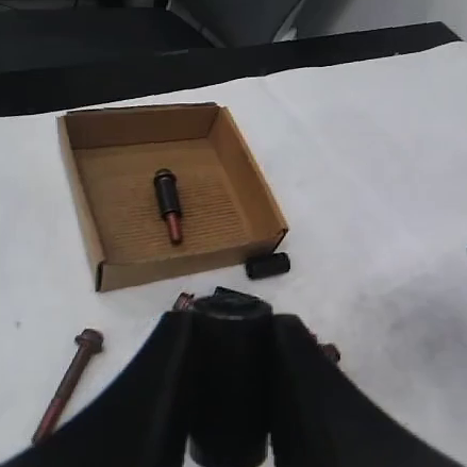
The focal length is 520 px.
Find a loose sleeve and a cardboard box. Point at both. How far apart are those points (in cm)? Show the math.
Loose sleeve: pixel (267, 265), depth ~ 42.8 cm
Cardboard box: pixel (85, 207), depth ~ 38.7 cm
Offset in the image plane ~ 14.5 cm
Depth offset = 42.8 - 38.7 = 4.1 cm
Distance = sqrt(offset in the image plane**2 + depth offset**2) = sqrt(14.5**2 + 4.1**2) = 15.1 cm
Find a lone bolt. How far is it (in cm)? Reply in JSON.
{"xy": [65, 388], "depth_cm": 33.2}
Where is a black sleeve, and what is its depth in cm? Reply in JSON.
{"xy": [224, 406], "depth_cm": 10.3}
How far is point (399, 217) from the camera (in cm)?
52.4
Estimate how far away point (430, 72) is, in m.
0.719
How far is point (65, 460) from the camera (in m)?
0.063
